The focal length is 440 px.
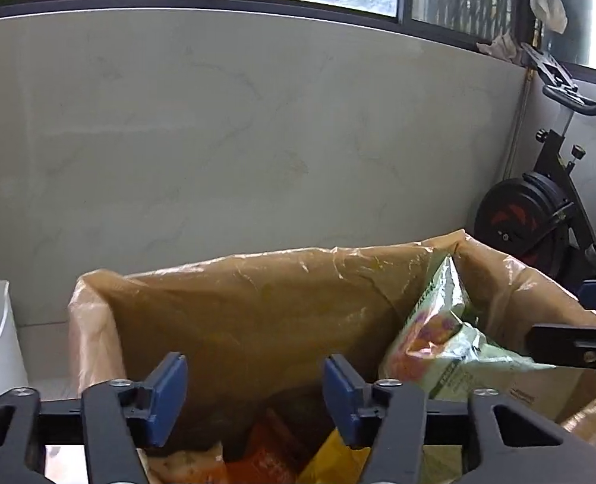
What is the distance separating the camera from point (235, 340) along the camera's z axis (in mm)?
289

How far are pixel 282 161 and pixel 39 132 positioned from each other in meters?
0.772

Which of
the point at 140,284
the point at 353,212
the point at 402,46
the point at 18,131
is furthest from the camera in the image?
the point at 353,212

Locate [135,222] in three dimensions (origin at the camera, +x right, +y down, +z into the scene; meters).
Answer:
(-0.502, -0.062, 1.319)

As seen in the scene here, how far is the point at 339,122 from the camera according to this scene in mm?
1481

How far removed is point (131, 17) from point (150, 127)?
13.33 inches

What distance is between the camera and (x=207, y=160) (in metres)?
1.346

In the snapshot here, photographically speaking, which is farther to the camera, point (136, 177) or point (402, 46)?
point (402, 46)

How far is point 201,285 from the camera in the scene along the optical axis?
27.4 centimetres

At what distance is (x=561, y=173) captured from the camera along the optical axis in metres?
1.412

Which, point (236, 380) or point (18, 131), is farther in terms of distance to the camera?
point (18, 131)

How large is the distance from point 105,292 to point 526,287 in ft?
0.943

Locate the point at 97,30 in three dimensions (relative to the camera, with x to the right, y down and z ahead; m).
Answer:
(-0.542, -0.601, 1.053)

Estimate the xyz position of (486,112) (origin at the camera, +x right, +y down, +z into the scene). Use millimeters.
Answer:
(812, -552, 1729)

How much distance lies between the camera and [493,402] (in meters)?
0.086

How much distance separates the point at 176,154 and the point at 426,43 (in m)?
0.999

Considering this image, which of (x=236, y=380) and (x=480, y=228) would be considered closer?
(x=236, y=380)

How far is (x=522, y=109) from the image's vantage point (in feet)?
5.818

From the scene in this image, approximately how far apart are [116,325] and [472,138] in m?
1.793

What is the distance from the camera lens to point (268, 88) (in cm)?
133.4

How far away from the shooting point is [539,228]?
148.6 cm

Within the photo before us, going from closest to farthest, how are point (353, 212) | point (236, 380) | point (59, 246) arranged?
1. point (236, 380)
2. point (59, 246)
3. point (353, 212)

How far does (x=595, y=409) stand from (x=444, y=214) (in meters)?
1.759
